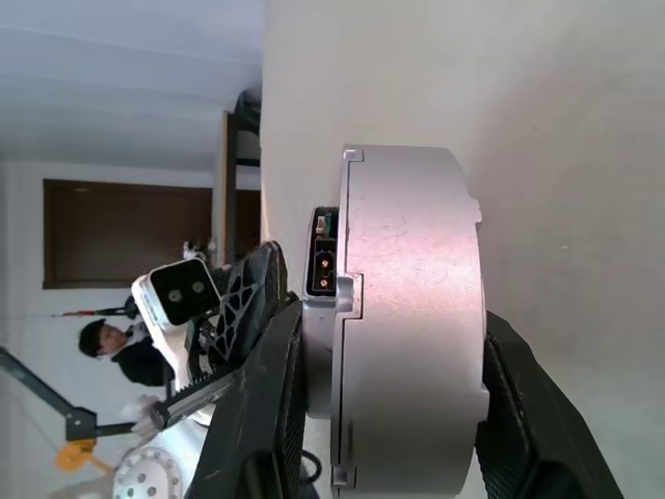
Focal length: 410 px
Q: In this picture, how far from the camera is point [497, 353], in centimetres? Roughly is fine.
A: 8 centimetres or so.
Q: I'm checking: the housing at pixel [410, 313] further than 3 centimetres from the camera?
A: yes
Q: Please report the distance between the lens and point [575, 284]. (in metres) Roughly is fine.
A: About 0.13 metres.
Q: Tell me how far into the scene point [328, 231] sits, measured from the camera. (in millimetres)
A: It's 97 millimetres away.
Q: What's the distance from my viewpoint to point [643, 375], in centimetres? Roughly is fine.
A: It's about 11 centimetres away.
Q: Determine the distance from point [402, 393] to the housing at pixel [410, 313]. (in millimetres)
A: approx 13 millimetres
